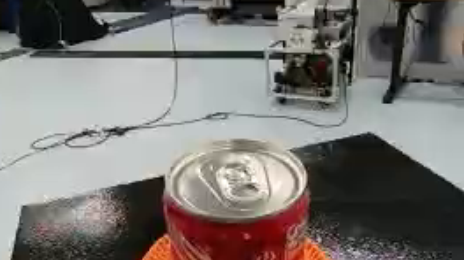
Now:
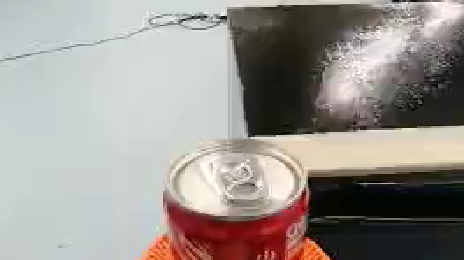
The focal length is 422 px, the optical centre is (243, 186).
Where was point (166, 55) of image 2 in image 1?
[50, 182]
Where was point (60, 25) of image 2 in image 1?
out of view
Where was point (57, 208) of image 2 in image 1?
out of view
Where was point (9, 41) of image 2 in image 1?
out of view
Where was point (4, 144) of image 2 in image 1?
out of view
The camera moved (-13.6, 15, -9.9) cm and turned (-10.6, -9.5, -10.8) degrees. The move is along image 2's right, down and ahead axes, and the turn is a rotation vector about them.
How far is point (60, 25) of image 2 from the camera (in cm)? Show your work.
Same point in image 1: out of view, so can't triangulate
Depth ≈ 270.8 cm
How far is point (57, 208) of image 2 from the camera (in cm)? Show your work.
Same point in image 1: out of view, so can't triangulate
Depth ≈ 141.0 cm
